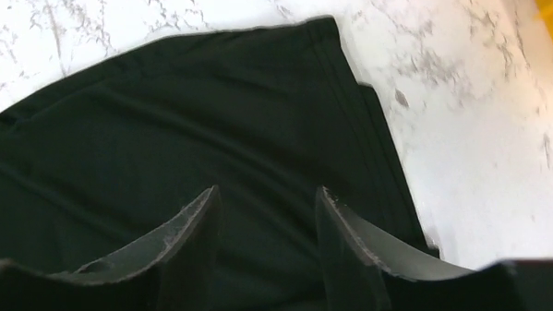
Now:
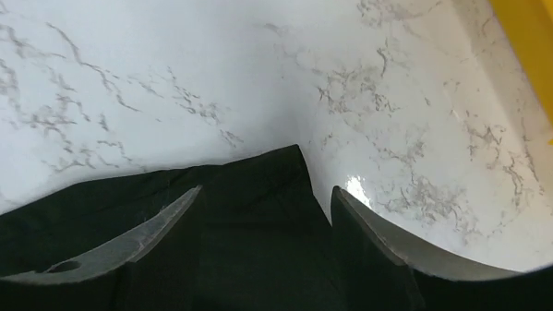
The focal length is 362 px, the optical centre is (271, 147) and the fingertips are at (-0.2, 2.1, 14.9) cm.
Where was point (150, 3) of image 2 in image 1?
out of view
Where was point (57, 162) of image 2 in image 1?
[154, 23]
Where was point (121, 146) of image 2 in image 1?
[202, 13]
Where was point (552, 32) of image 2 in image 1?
out of view
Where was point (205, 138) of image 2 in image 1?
[264, 11]
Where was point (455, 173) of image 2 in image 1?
[456, 48]
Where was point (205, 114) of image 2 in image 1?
out of view
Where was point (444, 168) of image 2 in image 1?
[448, 43]
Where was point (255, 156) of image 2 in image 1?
[300, 24]
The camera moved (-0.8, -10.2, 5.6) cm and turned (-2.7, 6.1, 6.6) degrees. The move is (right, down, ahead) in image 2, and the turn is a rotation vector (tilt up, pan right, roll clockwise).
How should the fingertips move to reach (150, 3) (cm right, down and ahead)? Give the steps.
In image 1: out of view, so can't triangulate
Estimated depth: about 19.3 cm
Right of the camera = (x - centre x) * depth / focal length = (150 - 271) * 19.3 / 362 = -6.5 cm
Down from the camera = (y - centre y) * depth / focal length = (3 - 147) * 19.3 / 362 = -7.7 cm
Offset = (right, down, depth) - fingertips = (-6.5, -7.7, 19.3) - (-0.2, 2.1, 14.9) = (-6.3, -9.8, 4.4) cm
Would the fingertips close on that exact spot? no
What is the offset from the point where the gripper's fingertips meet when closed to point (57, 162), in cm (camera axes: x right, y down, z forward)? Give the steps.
In image 1: (154, 23)
Lens distortion: small
Without the rotation = (154, 23) rotated by (2.7, -6.1, -6.6) degrees = (92, 15)
Shift in y = 15 - 162 = -147 px
Pixels from centre = 15 - 147 = -132 px
Depth = (focal length * move down - pixels from centre * move ahead) / shift = (362 * (-10.2) - (-132) * 5.6) / (-147) = (-3692.4 - (-739.2)) / (-147) = -2953.2 / (-147) = 20.1 cm
Right of the camera = (x - centre x) * depth / focal length = (57 - 271) * 20.1 / 362 = -11.9 cm
Down from the camera = (y - centre y) * depth / focal length = (162 - 147) * 20.1 / 362 = 0.8 cm
Offset = (right, down, depth) - fingertips = (-11.9, 0.8, 20.1) - (-0.2, 2.1, 14.9) = (-11.7, -1.3, 5.2) cm
Would the fingertips close on that exact spot? no
